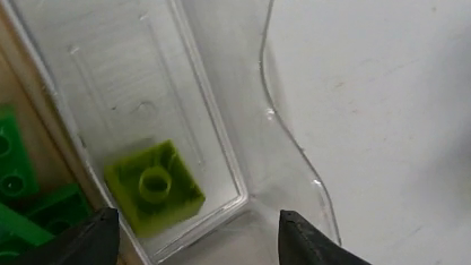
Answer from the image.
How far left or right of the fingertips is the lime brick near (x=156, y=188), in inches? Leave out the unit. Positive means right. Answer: -0.8
